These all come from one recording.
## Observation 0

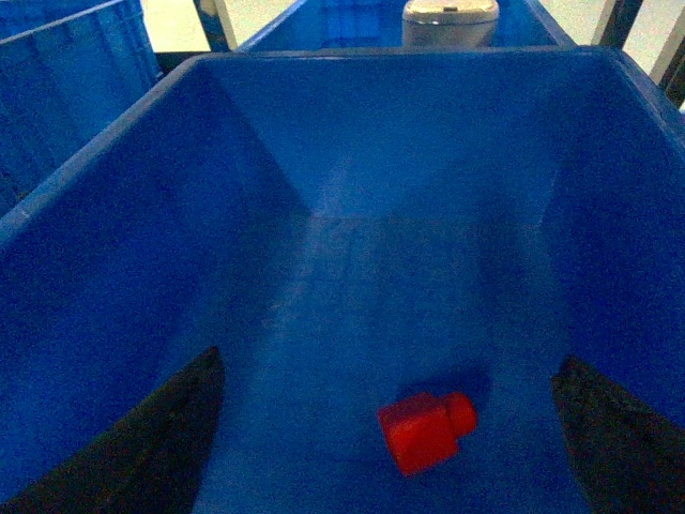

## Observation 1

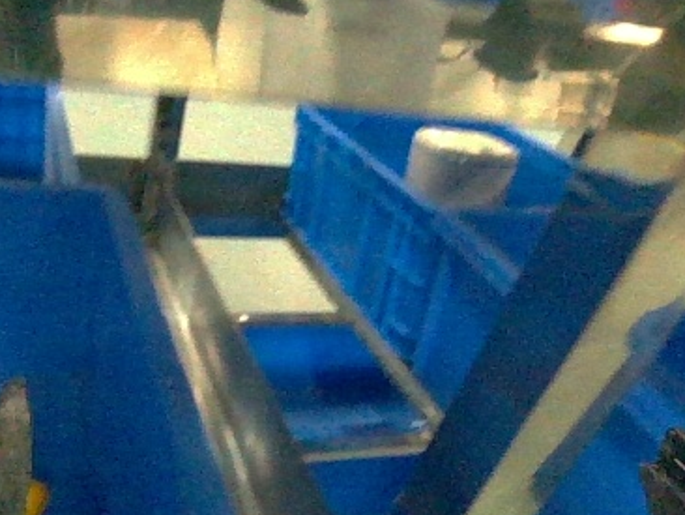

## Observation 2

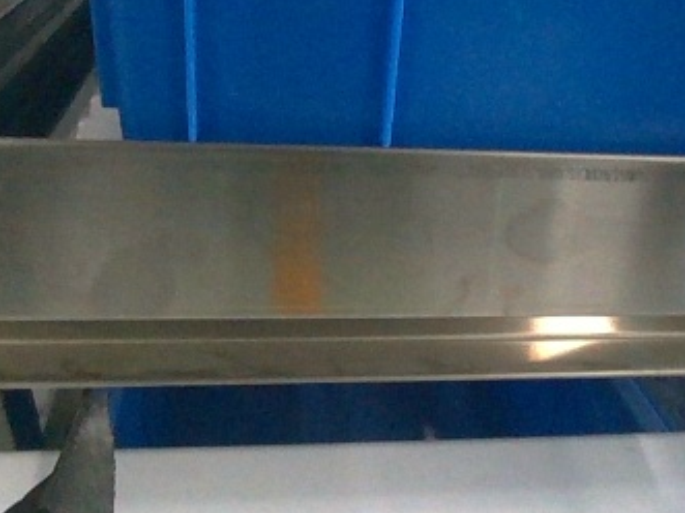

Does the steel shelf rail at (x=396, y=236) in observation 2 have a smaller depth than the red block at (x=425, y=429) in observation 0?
no
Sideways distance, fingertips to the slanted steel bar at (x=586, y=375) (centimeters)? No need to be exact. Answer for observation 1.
10 to the right
